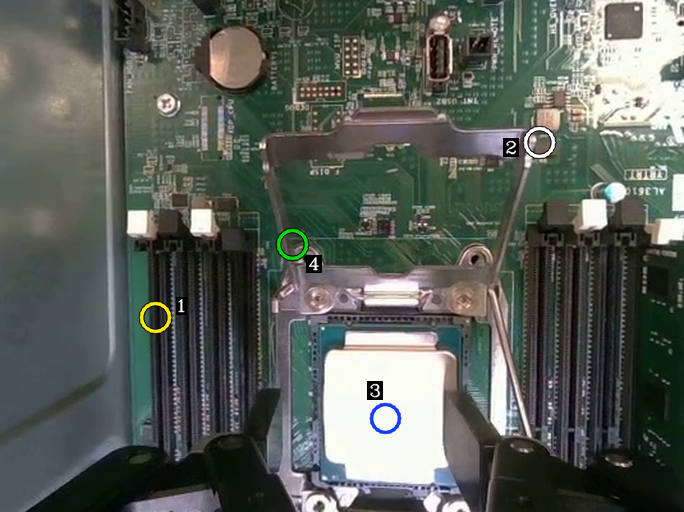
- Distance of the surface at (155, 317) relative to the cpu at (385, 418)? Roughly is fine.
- 0.08 meters
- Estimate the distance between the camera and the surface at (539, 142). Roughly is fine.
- 0.16 meters
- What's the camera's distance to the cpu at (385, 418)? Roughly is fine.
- 0.16 meters
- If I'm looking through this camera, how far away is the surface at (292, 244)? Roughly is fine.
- 0.17 meters
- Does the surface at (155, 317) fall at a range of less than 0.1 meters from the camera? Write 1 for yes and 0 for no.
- 0
